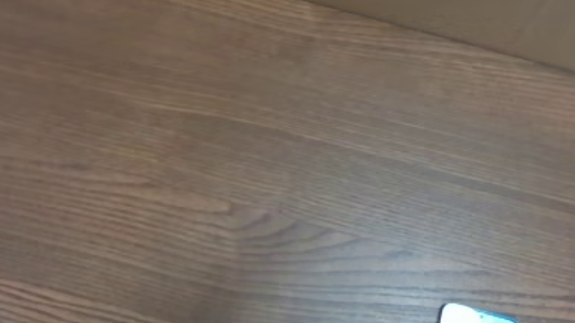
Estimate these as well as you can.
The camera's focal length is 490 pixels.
1. Determine whether point [18, 239] is positioned at a distance of less than 7.6 in from the camera.
No
2. How far apart are point [547, 224] and point [408, 17] in real space, point to point?
The Euclidean distance from point [547, 224] to point [408, 17] measures 10.7 in.
3. Give an estimate of the distance between point [385, 153] and point [442, 156].
A string stretched from point [385, 153] to point [442, 156] would measure 2.5 in.
4. Which is more close to camera, point [344, 246] or point [408, 17]?
Comparing point [344, 246] with point [408, 17], the nearer to the camera is point [344, 246].
5. Under 12 in from the camera, point [385, 153]?
No
6. Where along the depth axis is point [547, 224], counting from the camera?
Point [547, 224] sits 19.2 in from the camera.
7. For this image, determine the depth of point [335, 103].
In camera coordinates, point [335, 103] has a depth of 21.1 in.
